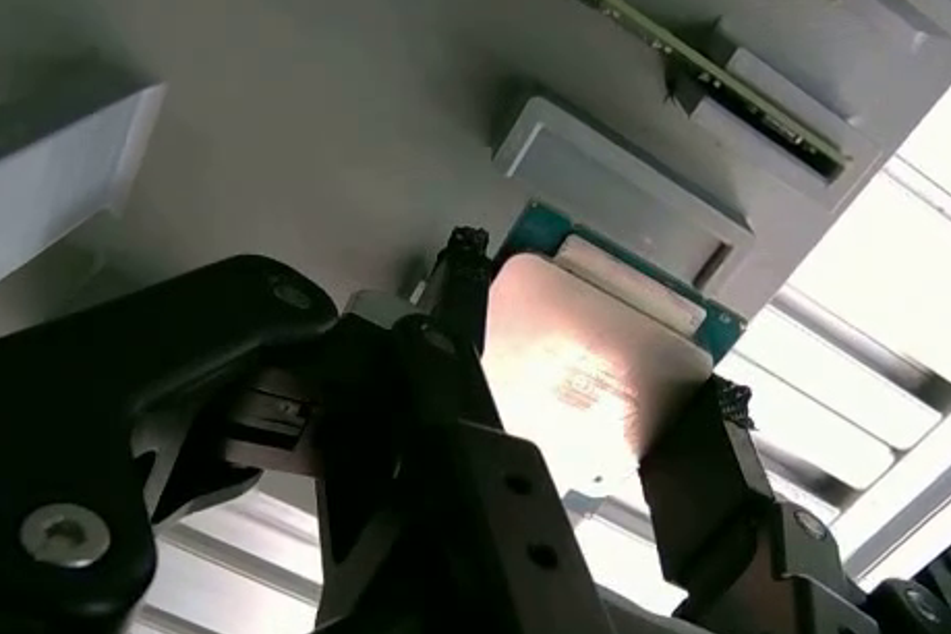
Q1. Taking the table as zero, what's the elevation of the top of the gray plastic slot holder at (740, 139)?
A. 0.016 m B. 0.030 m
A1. B. 0.030 m

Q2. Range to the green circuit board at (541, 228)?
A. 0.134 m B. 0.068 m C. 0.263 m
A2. A. 0.134 m

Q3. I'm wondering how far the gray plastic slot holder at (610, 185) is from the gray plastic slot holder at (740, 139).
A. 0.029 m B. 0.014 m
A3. A. 0.029 m

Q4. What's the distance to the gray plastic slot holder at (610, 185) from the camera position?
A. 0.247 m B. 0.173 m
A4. B. 0.173 m

